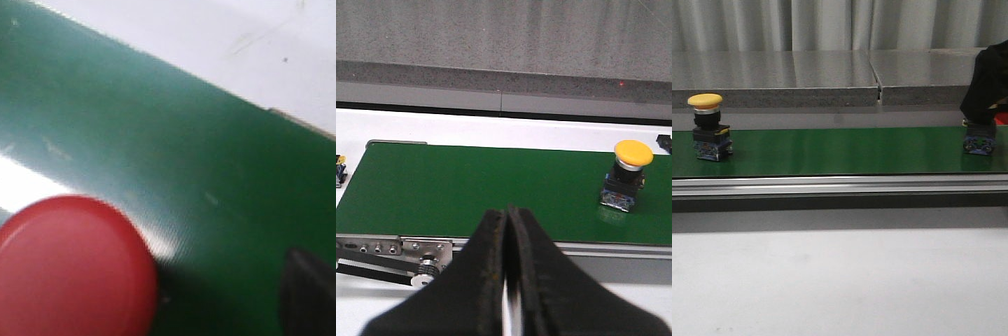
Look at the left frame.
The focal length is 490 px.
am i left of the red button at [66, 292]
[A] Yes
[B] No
B
